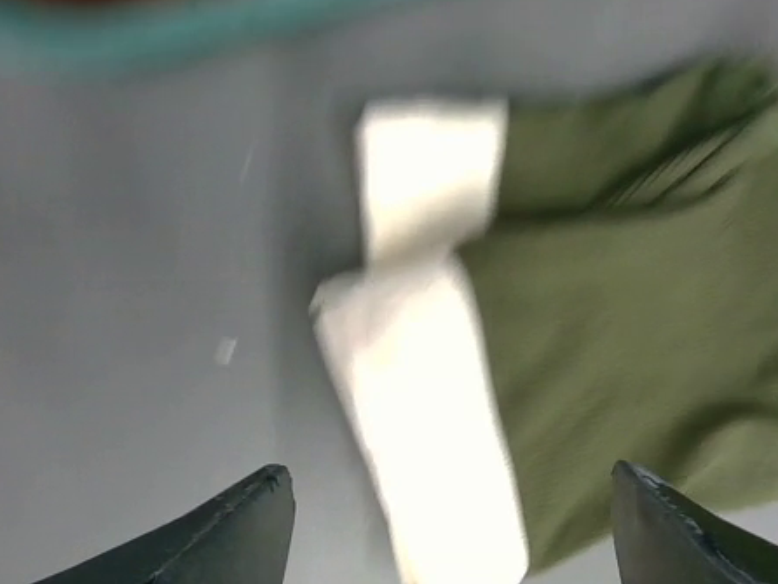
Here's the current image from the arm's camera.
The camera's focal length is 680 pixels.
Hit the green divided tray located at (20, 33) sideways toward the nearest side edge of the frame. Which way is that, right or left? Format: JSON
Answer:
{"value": "left"}
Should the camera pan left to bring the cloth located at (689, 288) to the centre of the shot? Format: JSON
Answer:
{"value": "no"}
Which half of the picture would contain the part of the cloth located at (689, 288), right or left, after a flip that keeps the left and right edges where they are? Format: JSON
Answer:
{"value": "right"}
